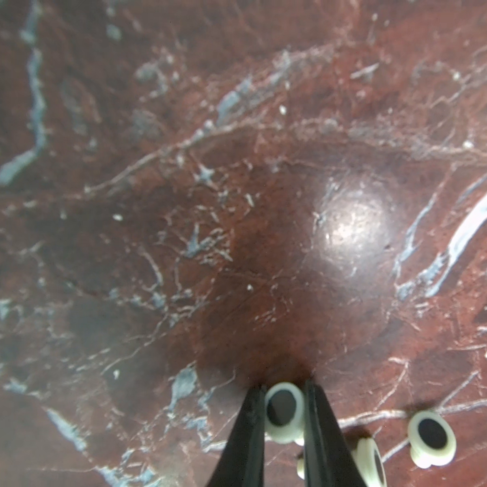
Can you estimate how wide the white elbow fitting @ (431, 435) actually is (cm)? Answer in JSON. Answer: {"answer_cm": 1.6}
In this picture, how far from the camera is the white elbow fitting @ (431, 435) (cm)? Answer in JSON. Answer: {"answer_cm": 10.1}
